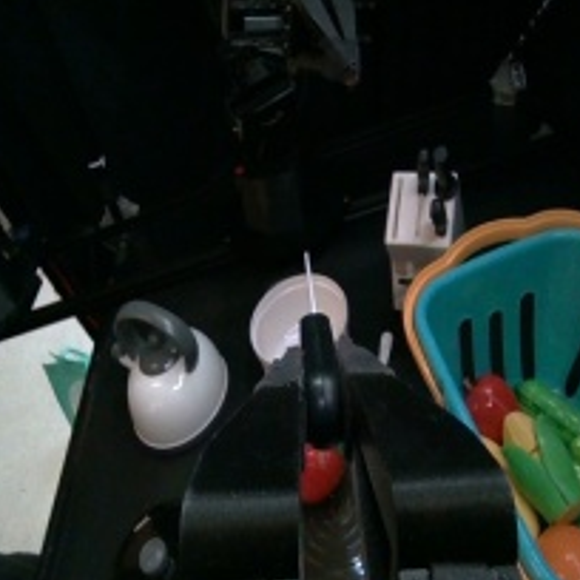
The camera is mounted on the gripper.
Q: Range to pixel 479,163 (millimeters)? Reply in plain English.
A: Seen from the camera, pixel 479,163 lies at a depth of 694 mm.
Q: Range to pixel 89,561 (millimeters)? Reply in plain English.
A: Seen from the camera, pixel 89,561 lies at a depth of 465 mm.
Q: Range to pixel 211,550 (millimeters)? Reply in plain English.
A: Seen from the camera, pixel 211,550 lies at a depth of 70 mm.
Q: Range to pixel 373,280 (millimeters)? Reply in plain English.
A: Seen from the camera, pixel 373,280 lies at a depth of 622 mm.
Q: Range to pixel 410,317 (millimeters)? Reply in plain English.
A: Seen from the camera, pixel 410,317 lies at a depth of 392 mm.
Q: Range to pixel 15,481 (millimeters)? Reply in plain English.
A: Seen from the camera, pixel 15,481 lies at a depth of 1585 mm.
